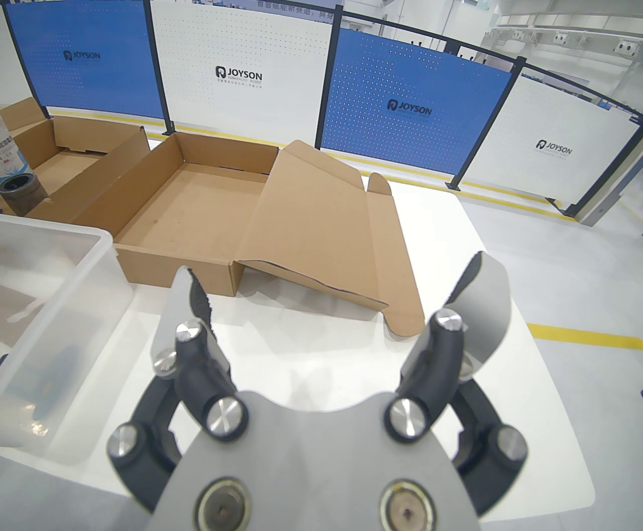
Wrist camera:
the surface at (329, 405) depth value	0.247 meters
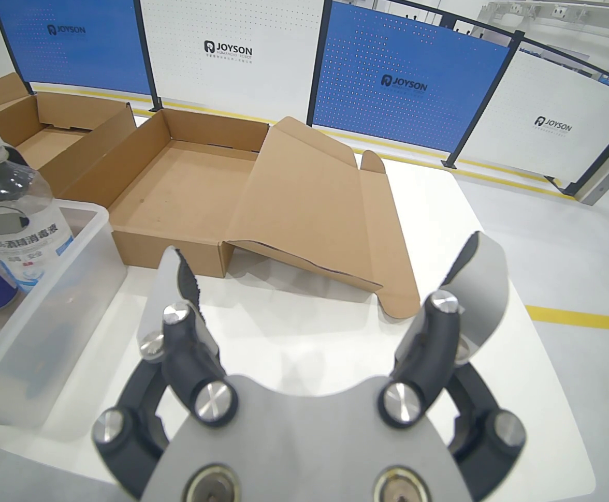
the surface at (267, 376) depth value	0.258 meters
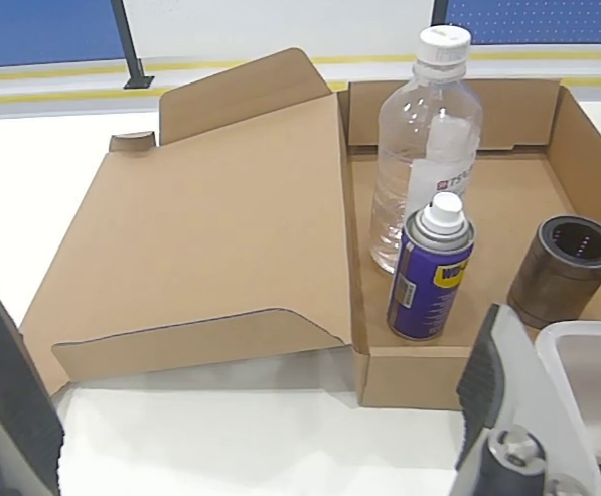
the surface at (399, 40) depth value	2.425 meters
